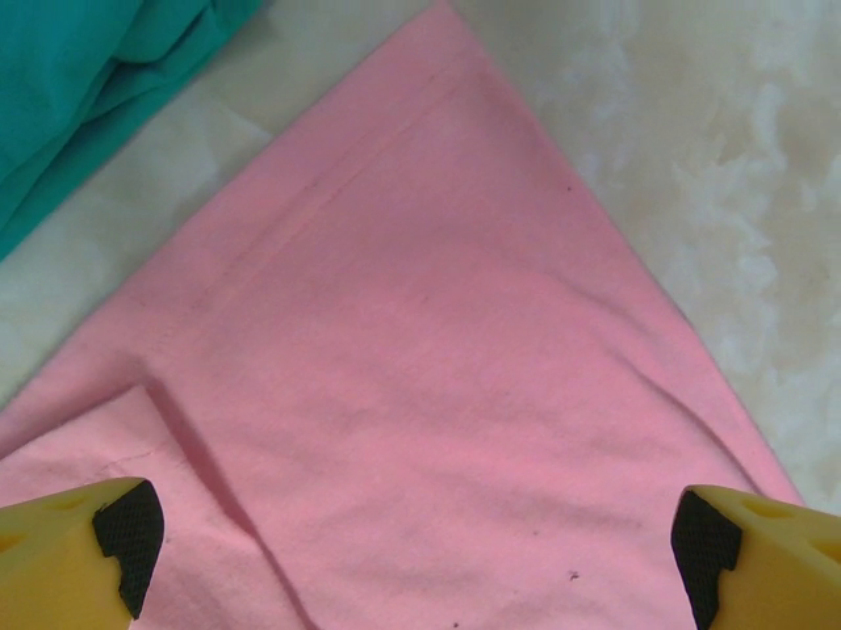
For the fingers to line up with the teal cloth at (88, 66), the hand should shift 0.07 meters left.
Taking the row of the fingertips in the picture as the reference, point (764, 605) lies below it.
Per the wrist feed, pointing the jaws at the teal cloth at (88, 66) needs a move up.
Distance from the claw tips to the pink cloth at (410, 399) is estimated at 0.07 meters.
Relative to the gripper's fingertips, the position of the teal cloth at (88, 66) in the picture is higher.
